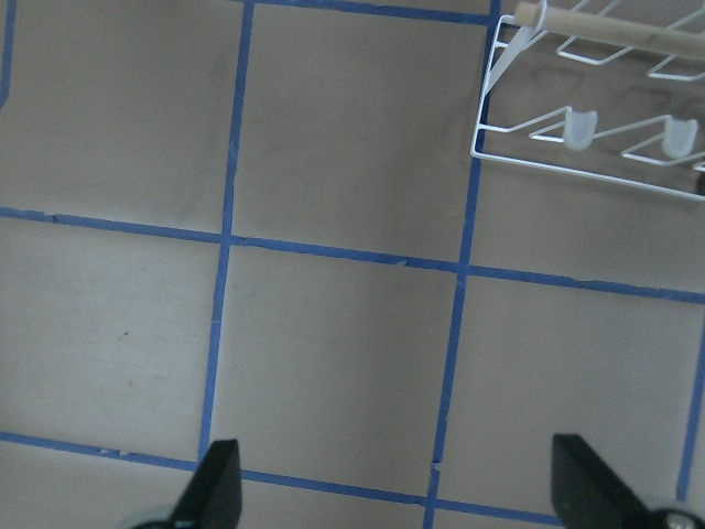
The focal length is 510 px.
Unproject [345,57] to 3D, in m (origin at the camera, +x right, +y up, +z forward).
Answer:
(-0.009, 0.200, 0.496)

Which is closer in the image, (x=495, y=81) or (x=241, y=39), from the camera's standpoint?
(x=495, y=81)

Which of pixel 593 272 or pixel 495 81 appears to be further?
pixel 593 272

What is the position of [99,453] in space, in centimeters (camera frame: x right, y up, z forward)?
(-26.8, -19.9, 53.7)

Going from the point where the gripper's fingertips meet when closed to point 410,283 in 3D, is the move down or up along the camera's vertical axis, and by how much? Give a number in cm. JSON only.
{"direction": "up", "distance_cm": 3.9}

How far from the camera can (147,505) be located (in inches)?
21.10

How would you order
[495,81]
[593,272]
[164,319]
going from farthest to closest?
[164,319]
[593,272]
[495,81]

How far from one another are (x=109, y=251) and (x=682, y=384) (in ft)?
1.906

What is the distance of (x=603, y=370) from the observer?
495mm

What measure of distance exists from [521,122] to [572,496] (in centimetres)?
41.8

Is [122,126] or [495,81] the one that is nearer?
[495,81]

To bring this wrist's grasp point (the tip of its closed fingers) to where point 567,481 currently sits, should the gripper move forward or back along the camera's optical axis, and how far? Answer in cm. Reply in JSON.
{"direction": "back", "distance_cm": 2.6}

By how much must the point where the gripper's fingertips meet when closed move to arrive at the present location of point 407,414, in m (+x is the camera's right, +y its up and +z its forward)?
(0.040, -0.092, 0.351)

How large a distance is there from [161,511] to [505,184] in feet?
1.587

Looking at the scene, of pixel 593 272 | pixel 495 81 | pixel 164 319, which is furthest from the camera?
pixel 164 319

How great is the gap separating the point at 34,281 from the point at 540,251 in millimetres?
514

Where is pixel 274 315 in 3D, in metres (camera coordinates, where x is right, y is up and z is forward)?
(-0.080, -0.051, 0.515)

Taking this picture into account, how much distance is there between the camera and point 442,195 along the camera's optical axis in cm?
49.7

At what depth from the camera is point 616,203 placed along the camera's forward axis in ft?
1.592

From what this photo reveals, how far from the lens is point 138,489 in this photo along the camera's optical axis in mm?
536

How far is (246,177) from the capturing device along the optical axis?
0.510 m

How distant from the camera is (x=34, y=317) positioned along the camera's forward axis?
534mm

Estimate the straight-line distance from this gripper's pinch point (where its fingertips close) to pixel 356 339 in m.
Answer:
0.351

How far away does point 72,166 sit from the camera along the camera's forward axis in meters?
0.521

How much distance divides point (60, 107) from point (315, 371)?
0.373 meters

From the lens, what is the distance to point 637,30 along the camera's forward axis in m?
0.313

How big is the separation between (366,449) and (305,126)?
0.327m
